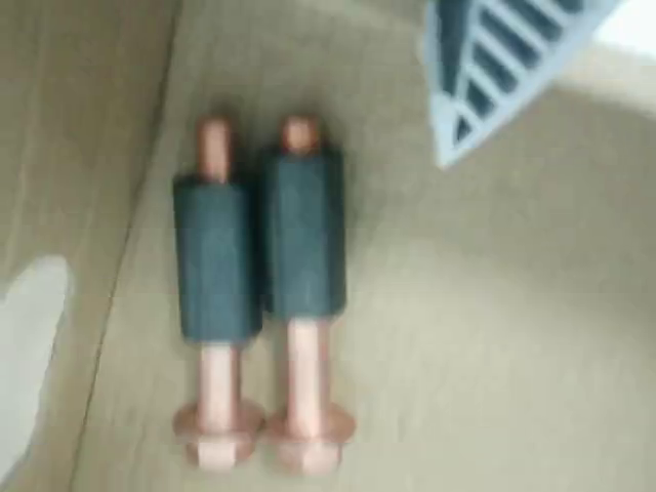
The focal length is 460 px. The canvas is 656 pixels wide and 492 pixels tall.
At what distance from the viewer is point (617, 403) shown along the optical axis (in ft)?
0.465

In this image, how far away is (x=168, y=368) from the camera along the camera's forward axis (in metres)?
0.147

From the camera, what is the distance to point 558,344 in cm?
14.2

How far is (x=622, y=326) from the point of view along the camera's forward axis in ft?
0.466

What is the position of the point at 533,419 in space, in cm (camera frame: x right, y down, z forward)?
(6.0, 5.3, 14.2)

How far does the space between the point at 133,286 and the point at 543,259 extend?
128 millimetres

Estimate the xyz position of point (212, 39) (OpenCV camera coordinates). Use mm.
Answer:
(-39, -64, 144)

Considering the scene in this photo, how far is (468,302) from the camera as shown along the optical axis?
0.470 ft

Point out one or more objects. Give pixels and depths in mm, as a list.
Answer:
- box floor (492,339): 143 mm

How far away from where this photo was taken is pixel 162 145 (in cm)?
14.6

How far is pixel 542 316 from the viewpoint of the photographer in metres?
0.142

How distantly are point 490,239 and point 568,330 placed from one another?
3.7 centimetres

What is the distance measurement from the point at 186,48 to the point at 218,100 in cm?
1.9

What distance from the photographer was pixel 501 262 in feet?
0.468

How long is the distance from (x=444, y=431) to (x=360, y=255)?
0.060 m
